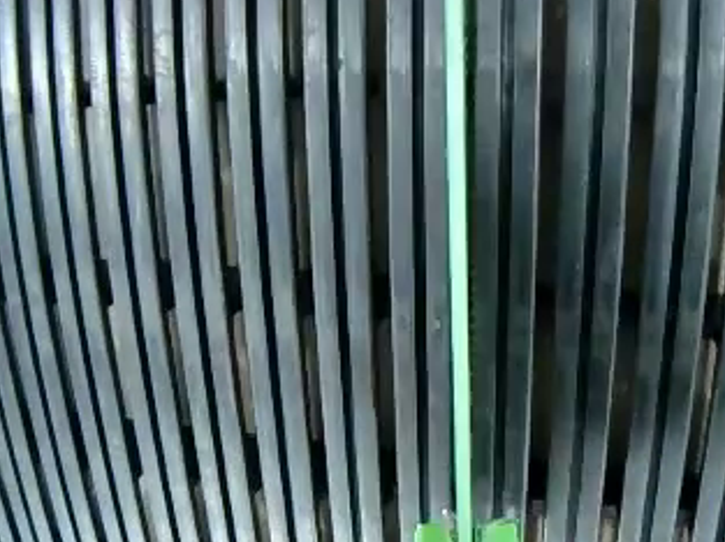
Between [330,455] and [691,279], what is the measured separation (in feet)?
0.278

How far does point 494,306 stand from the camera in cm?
15.7

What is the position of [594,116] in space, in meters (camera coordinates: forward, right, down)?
(0.143, 0.040, -0.028)

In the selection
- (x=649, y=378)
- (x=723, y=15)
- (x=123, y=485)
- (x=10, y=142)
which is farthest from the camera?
(x=123, y=485)

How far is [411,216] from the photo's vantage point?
0.514ft

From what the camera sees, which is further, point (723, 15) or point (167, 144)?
point (167, 144)

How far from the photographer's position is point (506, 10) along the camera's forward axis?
14.2 centimetres

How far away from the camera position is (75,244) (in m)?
0.180

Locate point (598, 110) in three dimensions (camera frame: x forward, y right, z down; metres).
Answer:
(0.143, 0.041, -0.029)

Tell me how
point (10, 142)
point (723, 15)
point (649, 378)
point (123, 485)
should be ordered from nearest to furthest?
point (723, 15) < point (649, 378) < point (10, 142) < point (123, 485)

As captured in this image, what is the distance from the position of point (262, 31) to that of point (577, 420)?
9.7 cm

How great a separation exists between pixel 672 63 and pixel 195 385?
0.390 ft

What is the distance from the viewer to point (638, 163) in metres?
0.145

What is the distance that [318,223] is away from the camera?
163mm

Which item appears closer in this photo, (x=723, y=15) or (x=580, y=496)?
(x=723, y=15)

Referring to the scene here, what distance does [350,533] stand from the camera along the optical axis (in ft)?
0.604

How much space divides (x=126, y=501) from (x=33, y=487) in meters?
0.030

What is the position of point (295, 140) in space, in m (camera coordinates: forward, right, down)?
(0.163, -0.013, -0.026)

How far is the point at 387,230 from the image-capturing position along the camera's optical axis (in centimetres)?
15.9

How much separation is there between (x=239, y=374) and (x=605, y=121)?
94 mm

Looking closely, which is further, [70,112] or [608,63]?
[70,112]

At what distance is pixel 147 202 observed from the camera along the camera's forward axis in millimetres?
173

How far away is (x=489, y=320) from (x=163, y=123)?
0.249ft
